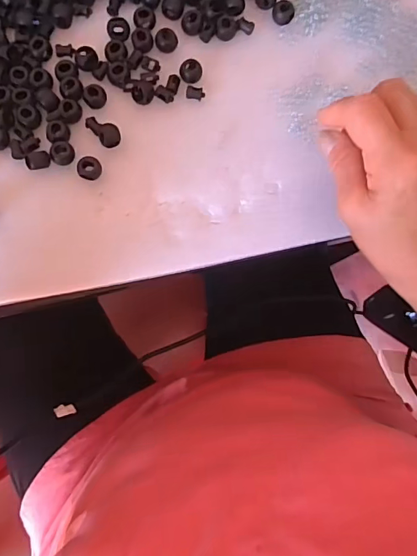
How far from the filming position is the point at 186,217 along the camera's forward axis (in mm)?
332

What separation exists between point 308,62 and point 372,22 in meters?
0.063

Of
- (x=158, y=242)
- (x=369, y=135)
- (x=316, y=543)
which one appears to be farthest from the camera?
(x=158, y=242)

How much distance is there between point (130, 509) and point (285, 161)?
10.58 inches

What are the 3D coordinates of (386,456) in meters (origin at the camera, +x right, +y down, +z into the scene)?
(0.105, 0.105, 0.258)

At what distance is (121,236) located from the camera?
32.8 cm

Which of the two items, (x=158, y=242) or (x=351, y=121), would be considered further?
(x=158, y=242)

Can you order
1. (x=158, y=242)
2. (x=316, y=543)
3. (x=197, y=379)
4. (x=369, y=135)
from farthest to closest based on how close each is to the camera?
1. (x=197, y=379)
2. (x=158, y=242)
3. (x=369, y=135)
4. (x=316, y=543)

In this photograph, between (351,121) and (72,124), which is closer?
(351,121)

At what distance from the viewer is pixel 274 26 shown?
0.355 m

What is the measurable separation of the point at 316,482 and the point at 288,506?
0.068ft

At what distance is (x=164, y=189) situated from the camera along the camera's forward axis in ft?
1.102

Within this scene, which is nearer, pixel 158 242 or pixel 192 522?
pixel 192 522

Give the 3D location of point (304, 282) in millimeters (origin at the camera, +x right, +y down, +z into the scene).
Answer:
(122, 5, 555)

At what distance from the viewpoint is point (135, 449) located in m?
0.363

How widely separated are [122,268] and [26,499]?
291mm

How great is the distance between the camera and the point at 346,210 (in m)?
0.276

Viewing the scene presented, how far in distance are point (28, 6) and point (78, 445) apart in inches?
15.53

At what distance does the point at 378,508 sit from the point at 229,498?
3.26 inches

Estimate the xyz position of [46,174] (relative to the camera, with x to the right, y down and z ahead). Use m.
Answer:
(-0.122, -0.078, 0.330)

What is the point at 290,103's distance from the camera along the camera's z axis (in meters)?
0.343

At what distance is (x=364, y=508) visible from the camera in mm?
226

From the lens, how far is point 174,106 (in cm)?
34.1
